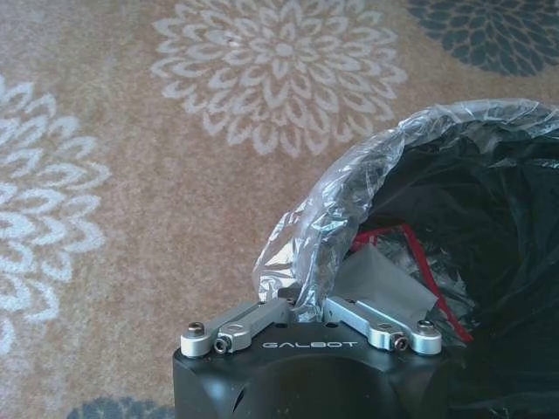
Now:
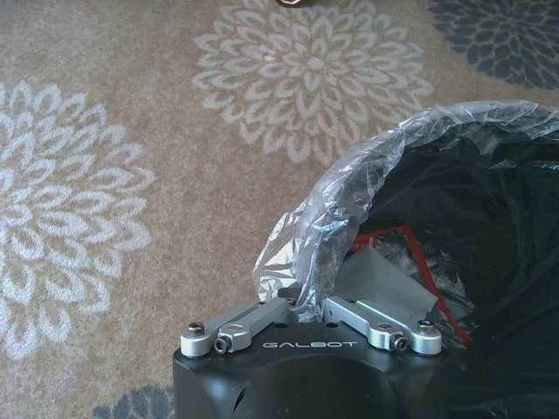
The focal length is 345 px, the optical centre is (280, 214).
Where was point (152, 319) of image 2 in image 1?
[106, 325]
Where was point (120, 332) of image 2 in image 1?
[71, 340]
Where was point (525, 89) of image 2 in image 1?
[500, 76]
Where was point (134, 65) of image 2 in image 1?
[88, 52]
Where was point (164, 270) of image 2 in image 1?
[119, 272]
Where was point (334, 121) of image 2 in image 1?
[302, 111]
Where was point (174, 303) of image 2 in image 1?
[130, 307]
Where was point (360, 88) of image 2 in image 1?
[330, 76]
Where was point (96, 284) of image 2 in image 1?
[44, 289]
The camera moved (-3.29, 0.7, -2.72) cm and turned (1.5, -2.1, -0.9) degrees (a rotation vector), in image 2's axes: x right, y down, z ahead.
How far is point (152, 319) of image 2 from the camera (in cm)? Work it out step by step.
Match in image 1: (106, 325)
Lens distortion: small
Without the rotation = (106, 325) rotated by (-1.5, 2.1, 0.9) degrees = (118, 330)
Shift in x = 118 - 152 = -34 px
Pixels from centre = 118 - 280 = -162 px
Depth = (focal length * move right - pixels from centre * move ahead) / shift = (345 * (-3.29) - (-162) * (-2.72)) / (-34) = (-1135.05 - 440.64) / (-34) = -1575.69 / (-34) = 46.3 cm
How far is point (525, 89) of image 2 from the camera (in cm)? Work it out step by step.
Match in image 1: (500, 76)
Lens distortion: small
Without the rotation = (500, 76) rotated by (-1.5, 2.1, 0.9) degrees = (518, 87)
Shift in x = 518 - 525 = -7 px, too small to triangulate
Depth ~ 68.7 cm
